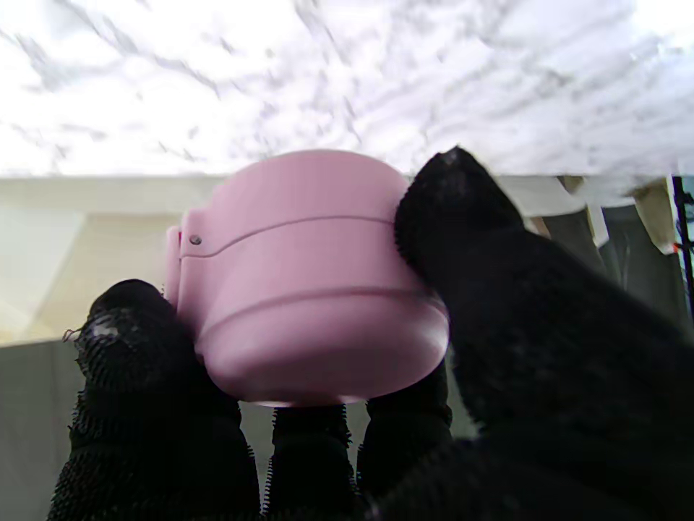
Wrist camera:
The camera is separated from the pink lid at pixel [305, 275] by 87 mm.
The range from the camera to the surface at [8, 357] is 376 mm.
The picture puts the surface at [391, 226] at a depth of 97 mm.
From the lens, the surface at [394, 327] is about 92 mm away.
In the comparison between the surface at [14, 320] and the surface at [130, 383], the closer to the camera is the surface at [130, 383].
The segment joining the pink lid at pixel [305, 275] and the surface at [639, 281] has a length of 1404 mm.
